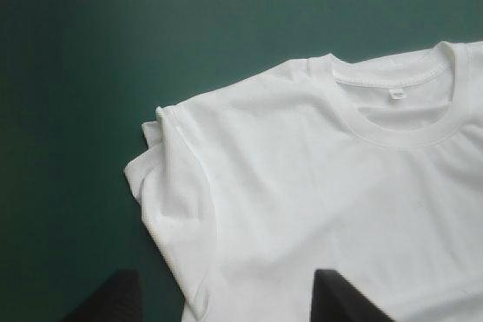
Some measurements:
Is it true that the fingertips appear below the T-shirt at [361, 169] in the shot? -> Yes.
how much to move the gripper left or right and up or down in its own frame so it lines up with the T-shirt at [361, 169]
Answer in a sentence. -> Move 14.4 centimetres to the right and 7.1 centimetres down.
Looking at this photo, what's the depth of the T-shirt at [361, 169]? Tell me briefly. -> Somewhere near 45.1 centimetres.
